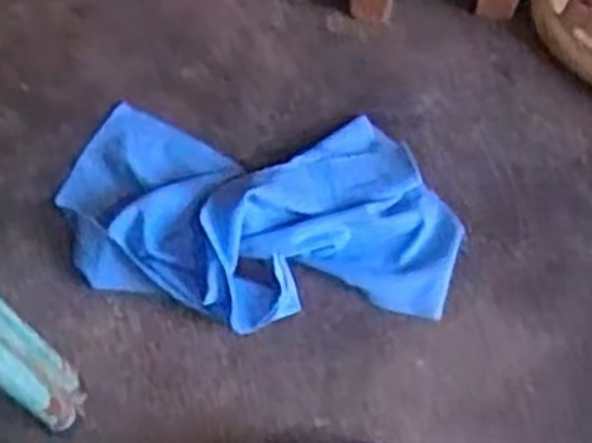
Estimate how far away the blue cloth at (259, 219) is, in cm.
71.5
